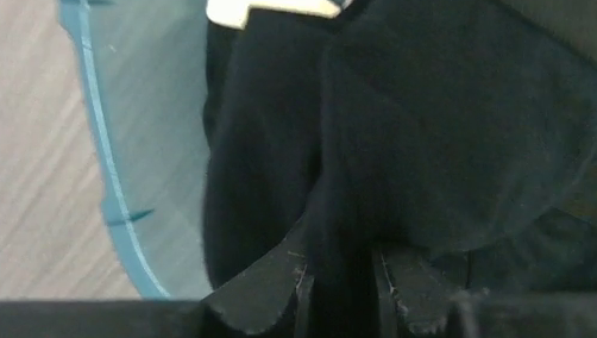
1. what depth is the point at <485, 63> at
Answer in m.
about 0.117 m
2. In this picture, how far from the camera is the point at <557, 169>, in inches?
about 4.9 in
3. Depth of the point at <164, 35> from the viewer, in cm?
about 26.5 cm
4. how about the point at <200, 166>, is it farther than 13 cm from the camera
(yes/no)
yes
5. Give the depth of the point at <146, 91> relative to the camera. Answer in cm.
about 25.7 cm
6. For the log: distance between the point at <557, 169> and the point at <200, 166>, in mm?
about 196 mm
